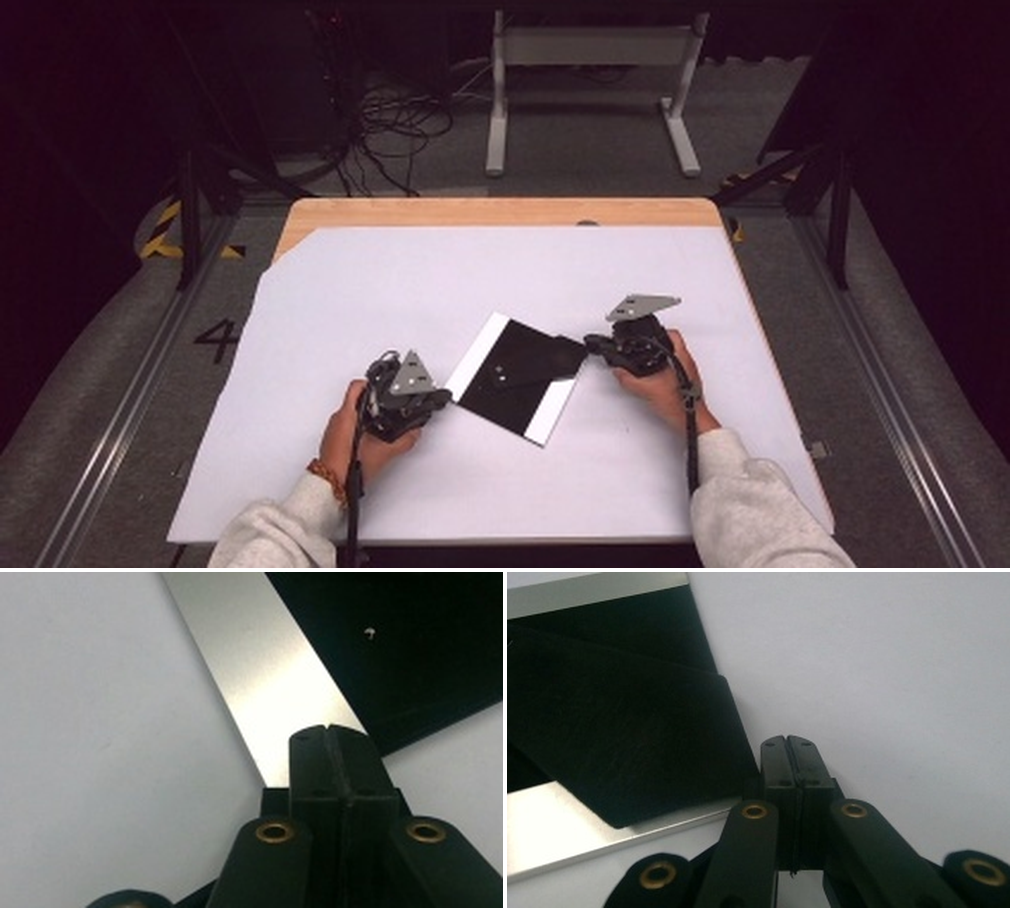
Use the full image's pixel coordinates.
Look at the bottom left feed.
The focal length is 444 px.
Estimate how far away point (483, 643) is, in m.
0.125
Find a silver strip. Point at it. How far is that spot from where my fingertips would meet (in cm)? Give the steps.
Where the fingertips would meet: at (317, 765), depth: about 10.8 cm
Silver strip: at (261, 673), depth: about 12.5 cm
Ahead = object depth - fingertip depth = 12.5 - 10.8 = 1.7 cm
Right of the fingertips: about -1.5 cm
Down from the fingertips: about -2.7 cm
Straight-line distance = sqrt(ahead^2 + right^2 + down^2) = sqrt(1.7^2 + (-1.5)^2 + (-2.7)^2) = 3.5 cm
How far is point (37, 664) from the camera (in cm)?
13.4
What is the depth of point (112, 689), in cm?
12.9
